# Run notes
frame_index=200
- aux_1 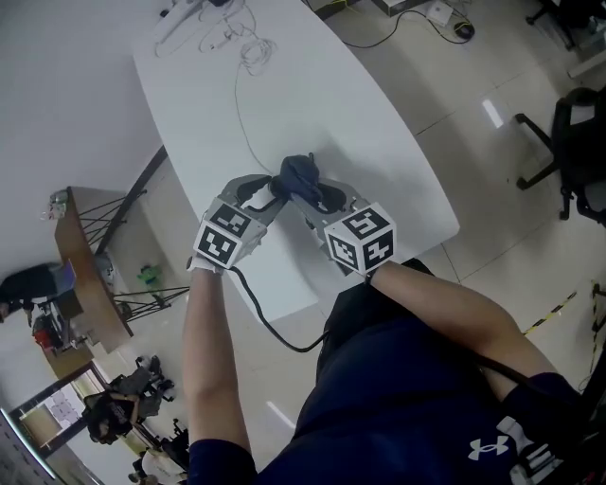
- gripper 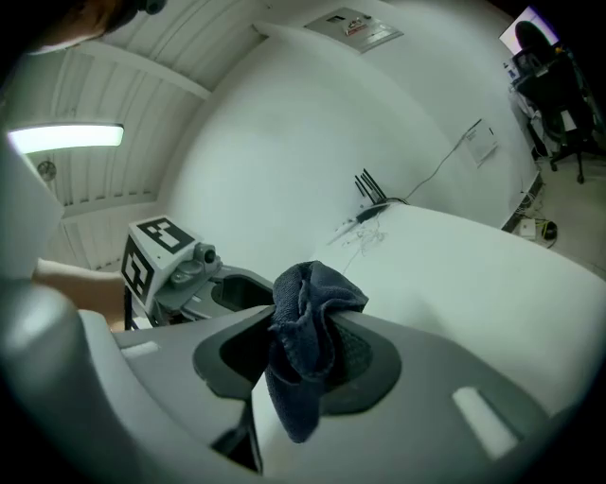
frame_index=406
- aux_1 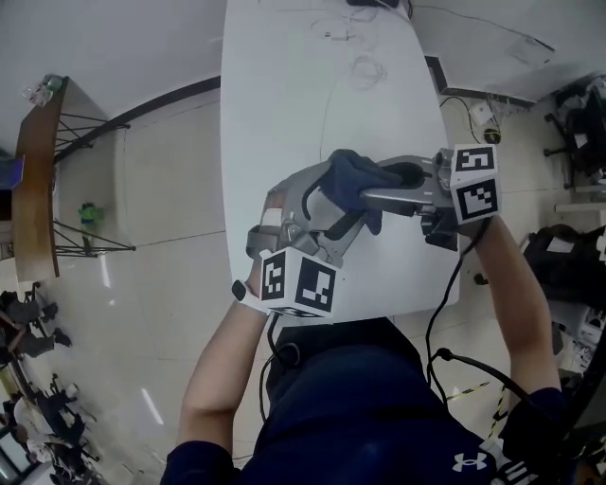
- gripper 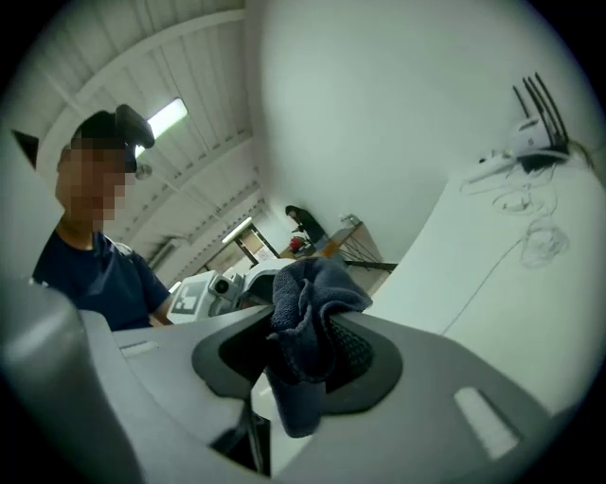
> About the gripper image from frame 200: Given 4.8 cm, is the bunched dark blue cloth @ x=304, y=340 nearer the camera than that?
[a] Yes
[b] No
[b] No
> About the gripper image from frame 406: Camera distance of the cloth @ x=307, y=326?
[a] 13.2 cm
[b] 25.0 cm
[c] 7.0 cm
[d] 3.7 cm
[c] 7.0 cm
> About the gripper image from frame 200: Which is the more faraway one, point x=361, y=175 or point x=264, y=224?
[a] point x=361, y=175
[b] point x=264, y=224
[b] point x=264, y=224
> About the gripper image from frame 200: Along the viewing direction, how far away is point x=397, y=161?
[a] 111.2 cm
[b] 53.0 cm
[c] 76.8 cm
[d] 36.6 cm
[c] 76.8 cm
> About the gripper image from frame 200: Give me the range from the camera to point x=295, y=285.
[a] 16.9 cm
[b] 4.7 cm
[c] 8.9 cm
[c] 8.9 cm
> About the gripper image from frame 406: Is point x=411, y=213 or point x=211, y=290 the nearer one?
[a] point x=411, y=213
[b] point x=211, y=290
[b] point x=211, y=290
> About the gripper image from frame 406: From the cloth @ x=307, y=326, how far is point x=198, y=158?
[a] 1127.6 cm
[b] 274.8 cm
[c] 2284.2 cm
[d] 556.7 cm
[b] 274.8 cm
